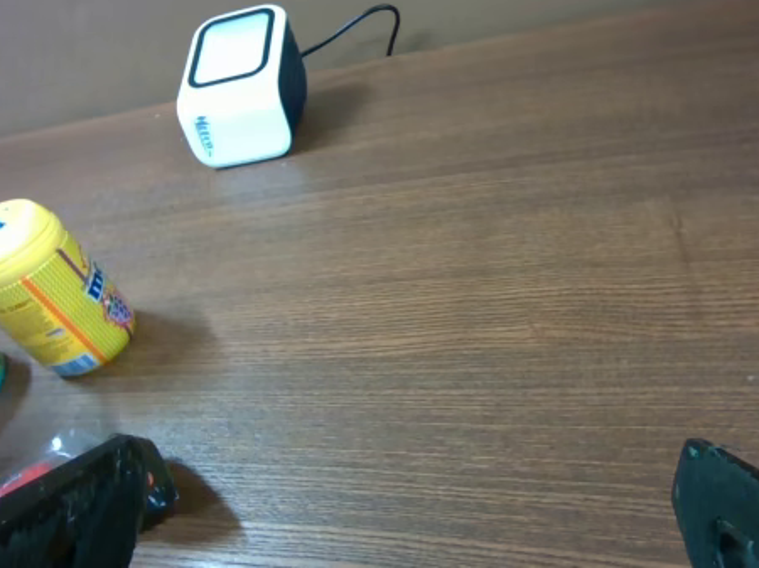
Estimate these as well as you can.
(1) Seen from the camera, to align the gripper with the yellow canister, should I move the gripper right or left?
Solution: Left.
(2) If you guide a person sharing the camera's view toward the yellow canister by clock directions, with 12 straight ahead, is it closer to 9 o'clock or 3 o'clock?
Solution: 9 o'clock.
